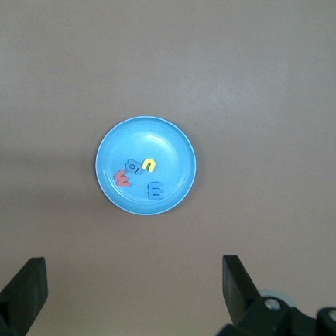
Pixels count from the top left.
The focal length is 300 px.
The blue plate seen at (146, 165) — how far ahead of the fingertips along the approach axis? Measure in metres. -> 0.445 metres in the pointing direction.
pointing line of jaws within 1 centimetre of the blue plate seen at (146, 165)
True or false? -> False
